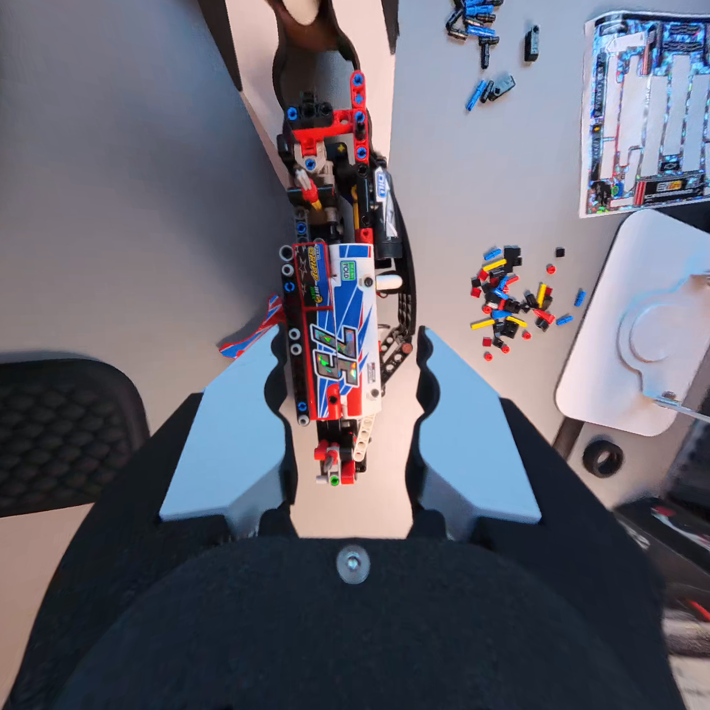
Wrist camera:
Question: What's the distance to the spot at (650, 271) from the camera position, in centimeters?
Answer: It's about 31.3cm away.

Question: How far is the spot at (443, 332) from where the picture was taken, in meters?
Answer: The depth is 0.297m.

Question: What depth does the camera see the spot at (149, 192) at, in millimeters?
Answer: It's roughly 238mm from the lens.

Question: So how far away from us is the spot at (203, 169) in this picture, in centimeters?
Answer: The spot at (203, 169) sits about 24.1cm away.

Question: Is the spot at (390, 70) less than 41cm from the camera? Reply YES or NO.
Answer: YES

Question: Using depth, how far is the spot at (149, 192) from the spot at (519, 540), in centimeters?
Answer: Roughly 31.4cm.

